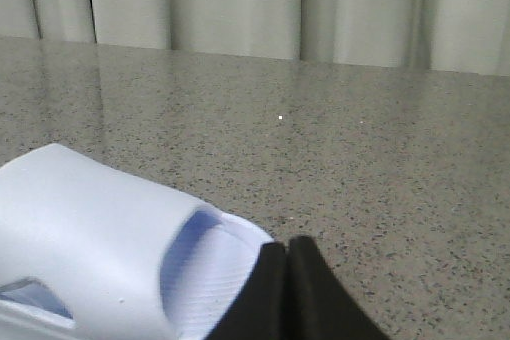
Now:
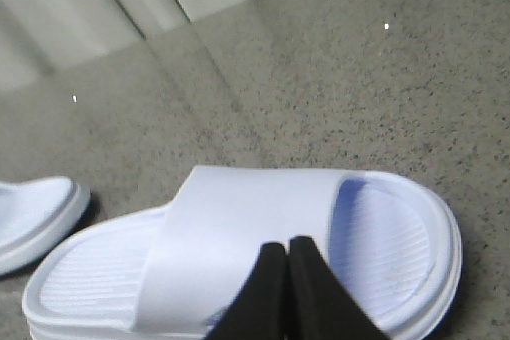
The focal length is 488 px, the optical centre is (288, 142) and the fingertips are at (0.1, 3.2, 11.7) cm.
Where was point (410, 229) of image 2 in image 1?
[246, 271]
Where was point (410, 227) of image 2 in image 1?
[247, 270]
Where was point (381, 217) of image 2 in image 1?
[222, 256]
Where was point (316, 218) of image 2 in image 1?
[158, 235]
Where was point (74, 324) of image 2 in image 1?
out of view
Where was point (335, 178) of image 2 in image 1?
[191, 204]
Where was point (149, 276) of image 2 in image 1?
out of view
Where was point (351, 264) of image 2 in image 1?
[177, 290]
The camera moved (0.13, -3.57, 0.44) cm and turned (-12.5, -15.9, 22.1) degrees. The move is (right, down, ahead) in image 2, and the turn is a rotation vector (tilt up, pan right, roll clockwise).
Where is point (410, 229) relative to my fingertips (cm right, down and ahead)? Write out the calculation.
In image 1: (246, 271)
Lens distortion: small
Without the rotation = (246, 271) rotated by (12.5, 15.9, -22.1) degrees = (410, 146)
Disparity in y = 146 - 229 = -83 px
Pixels from centre = 146 - 142 = 4 px
Depth = (focal length * move down - pixels from centre * move ahead) / disparity = (488 * (-3.57) - 4 * 0.44) / (-83) = (-1742.16 - 1.76) / (-83) = -1743.92 / (-83) = 21.0 cm
Right of the camera = (x - centre x) * depth / focal length = (410 - 288) * 21.0 / 488 = 5.2 cm
Down from the camera = (y - centre y) * depth / focal length = (229 - 142) * 21.0 / 488 = 3.7 cm
From the fingertips = (right, down, depth) - fingertips = (5.2, 3.7, 21.0) - (0.1, 3.2, 11.7) = (5.1, 0.5, 9.3) cm
Is that point where the fingertips would close? no
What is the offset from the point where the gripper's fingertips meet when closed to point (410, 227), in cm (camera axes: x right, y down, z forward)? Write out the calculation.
In image 1: (247, 270)
Lens distortion: small
Without the rotation = (247, 270) rotated by (12.5, 15.9, -22.1) degrees = (411, 144)
Disparity in y = 144 - 227 = -83 px
Pixels from centre = 144 - 142 = 2 px
Depth = (focal length * move down - pixels from centre * move ahead) / disparity = (488 * (-3.57) - 2 * 0.44) / (-83) = (-1742.16 - 0.88) / (-83) = -1743.04 / (-83) = 21.0 cm
Right of the camera = (x - centre x) * depth / focal length = (410 - 288) * 21.0 / 488 = 5.2 cm
Down from the camera = (y - centre y) * depth / focal length = (227 - 142) * 21.0 / 488 = 3.7 cm
From the fingertips = (right, down, depth) - fingertips = (5.2, 3.7, 21.0) - (0.1, 3.2, 11.7) = (5.1, 0.5, 9.3) cm
Is that point where the fingertips would close? no
